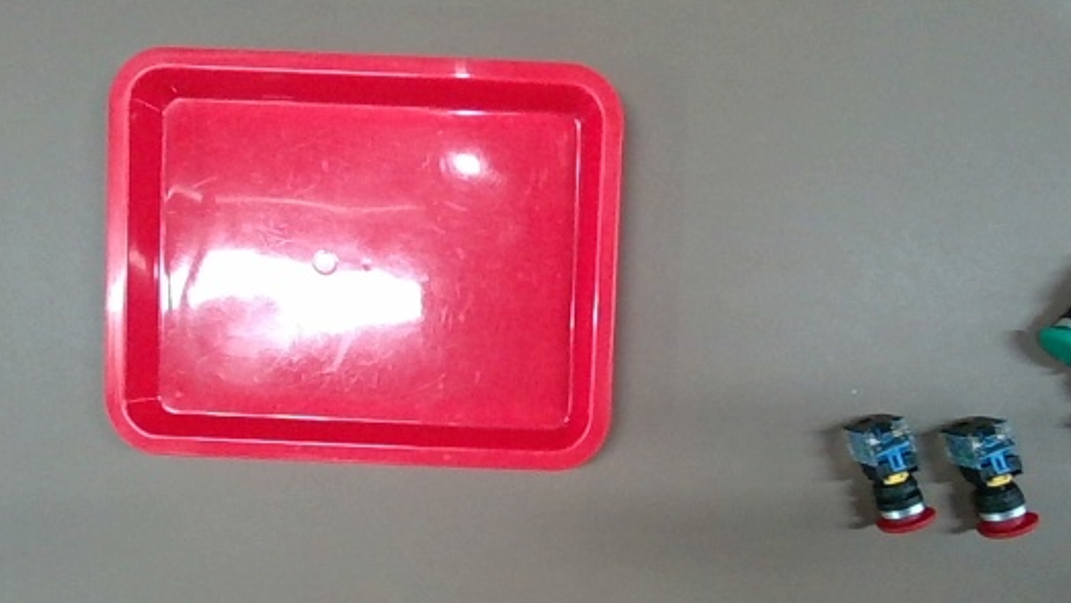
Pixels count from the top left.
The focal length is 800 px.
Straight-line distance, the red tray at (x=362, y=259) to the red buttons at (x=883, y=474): 379 millimetres.
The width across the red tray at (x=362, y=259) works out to 333 millimetres.
